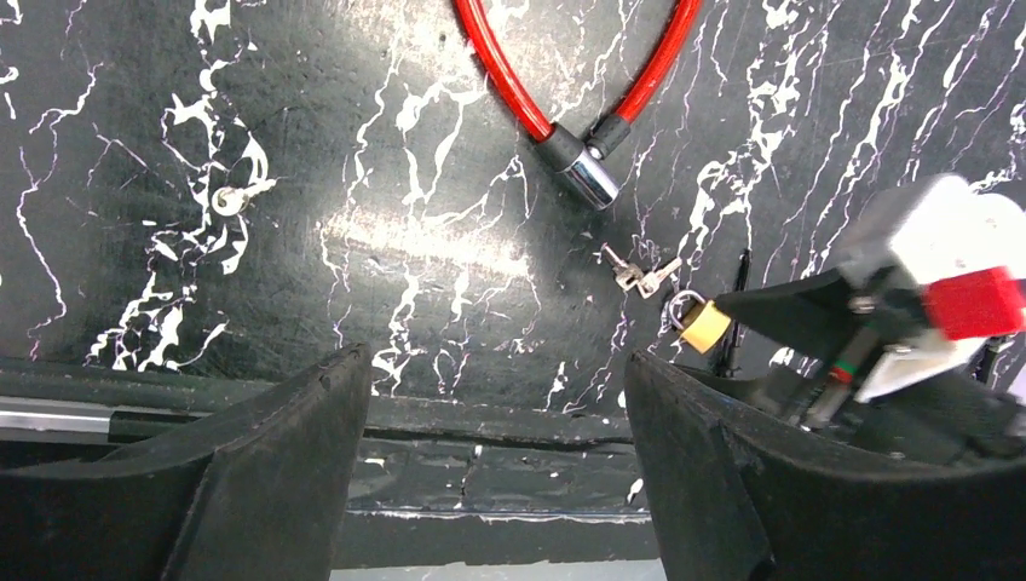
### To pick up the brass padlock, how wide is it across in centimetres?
3.6 cm

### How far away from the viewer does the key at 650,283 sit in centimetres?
39.0 cm

